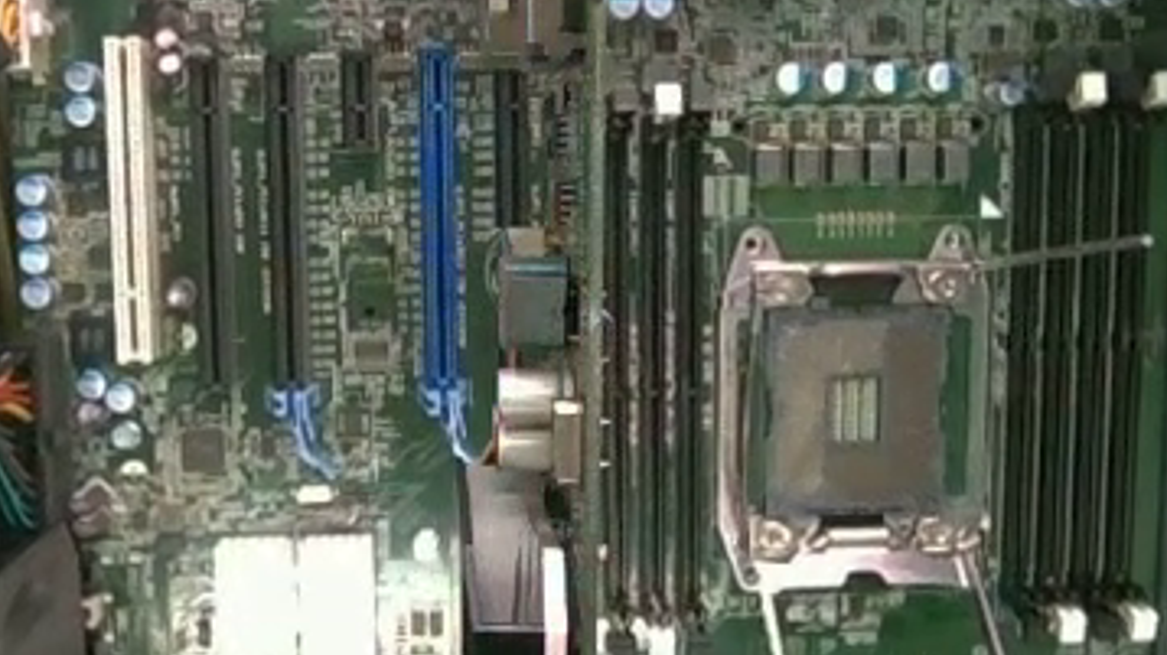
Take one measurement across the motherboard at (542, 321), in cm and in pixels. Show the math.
Actual span ≈ 31.5 cm
Edges: (32, 314), (1163, 330)
Span in pixels = √((1163 - 32)² + (330 - 314)²) = 1131 px
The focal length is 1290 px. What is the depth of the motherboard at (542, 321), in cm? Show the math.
Distance from the camera = focal length × actual span / span in pixels = 1290 × 31.5 / 1131 = 35.9 cm
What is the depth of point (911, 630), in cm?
36.8
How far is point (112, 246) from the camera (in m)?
0.34
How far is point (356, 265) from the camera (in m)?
0.35
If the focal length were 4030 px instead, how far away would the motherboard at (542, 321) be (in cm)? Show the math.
Distance from the camera = focal length × actual span / span in pixels = 4030 × 31.5 / 1131 = 112.2 cm
